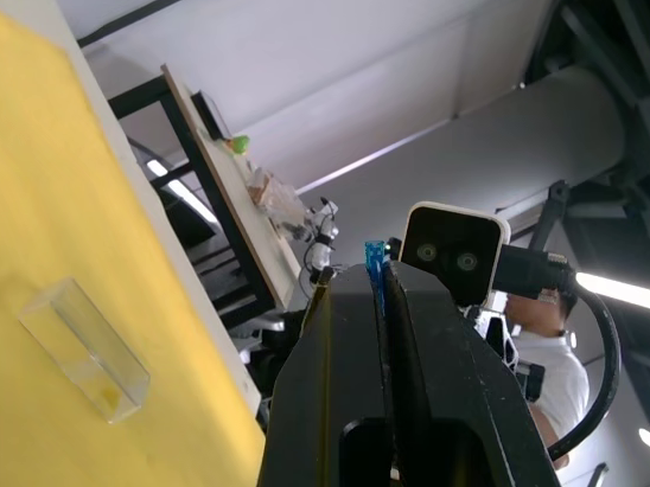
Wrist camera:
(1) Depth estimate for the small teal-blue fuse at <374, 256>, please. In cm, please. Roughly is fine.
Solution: 10 cm
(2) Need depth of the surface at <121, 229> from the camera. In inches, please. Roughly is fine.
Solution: 19 in
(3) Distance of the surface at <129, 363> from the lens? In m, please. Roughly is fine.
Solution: 0.30 m
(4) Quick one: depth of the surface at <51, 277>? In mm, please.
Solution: 302 mm
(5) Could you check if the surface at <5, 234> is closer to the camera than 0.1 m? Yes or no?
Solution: No
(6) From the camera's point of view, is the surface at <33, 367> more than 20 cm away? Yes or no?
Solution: Yes
